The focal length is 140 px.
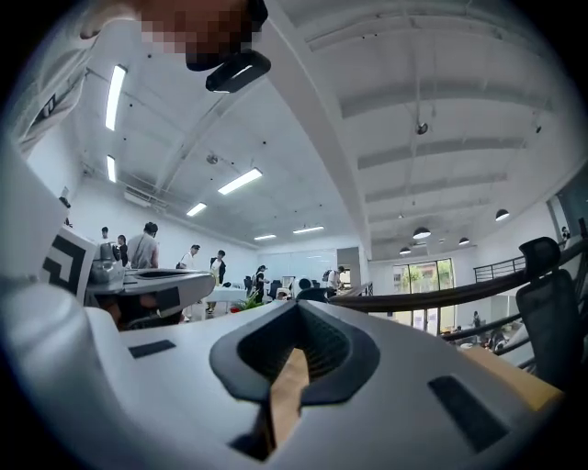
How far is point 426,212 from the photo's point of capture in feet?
14.43

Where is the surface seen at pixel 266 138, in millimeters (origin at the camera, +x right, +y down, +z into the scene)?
(-646, -2008, 2554)

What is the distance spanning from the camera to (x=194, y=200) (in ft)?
15.41

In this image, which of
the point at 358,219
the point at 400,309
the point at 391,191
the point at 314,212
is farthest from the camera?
the point at 314,212

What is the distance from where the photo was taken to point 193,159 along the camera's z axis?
112.74 inches

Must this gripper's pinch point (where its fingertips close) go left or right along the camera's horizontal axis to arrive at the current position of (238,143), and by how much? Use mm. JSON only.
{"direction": "left", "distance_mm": 1305}

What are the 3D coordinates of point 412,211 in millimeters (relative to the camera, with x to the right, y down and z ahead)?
(4577, -872, 4602)

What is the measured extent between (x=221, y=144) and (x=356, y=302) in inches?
144.57

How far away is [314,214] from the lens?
5.76 meters

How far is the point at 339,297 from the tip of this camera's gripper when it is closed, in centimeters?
75.7

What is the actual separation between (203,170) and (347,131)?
12.492 ft

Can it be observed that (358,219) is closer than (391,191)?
Yes

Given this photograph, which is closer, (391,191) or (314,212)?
(391,191)

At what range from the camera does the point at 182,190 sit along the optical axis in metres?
4.05

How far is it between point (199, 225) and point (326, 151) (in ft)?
19.84

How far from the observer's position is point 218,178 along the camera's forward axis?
3678 mm

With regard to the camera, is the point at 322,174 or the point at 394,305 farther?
the point at 322,174

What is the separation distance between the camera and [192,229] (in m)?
5.19

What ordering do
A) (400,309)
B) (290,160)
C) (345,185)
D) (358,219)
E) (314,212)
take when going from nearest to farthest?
1. (400,309)
2. (345,185)
3. (358,219)
4. (290,160)
5. (314,212)

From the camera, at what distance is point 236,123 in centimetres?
215.6

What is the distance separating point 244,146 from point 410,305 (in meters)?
3.63

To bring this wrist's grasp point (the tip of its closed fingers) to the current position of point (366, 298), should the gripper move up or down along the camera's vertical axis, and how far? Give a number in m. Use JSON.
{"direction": "down", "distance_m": 0.299}

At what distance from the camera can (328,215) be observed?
5.78 meters

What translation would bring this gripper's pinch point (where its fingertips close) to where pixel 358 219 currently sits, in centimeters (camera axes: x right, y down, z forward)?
(115.1, -30.6, 236.0)

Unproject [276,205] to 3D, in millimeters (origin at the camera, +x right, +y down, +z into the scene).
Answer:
(-819, -1077, 5194)

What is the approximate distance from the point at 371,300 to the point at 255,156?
11.575 feet

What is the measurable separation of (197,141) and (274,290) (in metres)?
6.05
